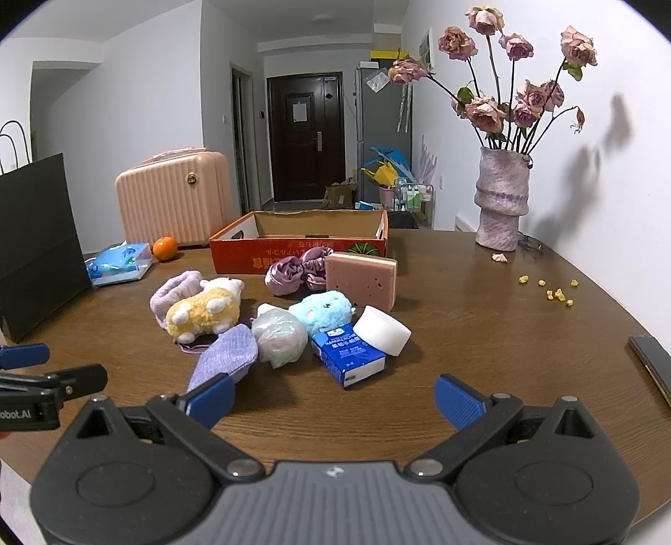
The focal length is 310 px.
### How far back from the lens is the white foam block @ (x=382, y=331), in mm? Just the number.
329

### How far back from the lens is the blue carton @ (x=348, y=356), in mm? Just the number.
318

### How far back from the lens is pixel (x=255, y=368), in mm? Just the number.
345

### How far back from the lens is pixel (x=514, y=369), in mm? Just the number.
325

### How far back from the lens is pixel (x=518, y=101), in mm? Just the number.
442

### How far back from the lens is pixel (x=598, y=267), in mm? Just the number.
516

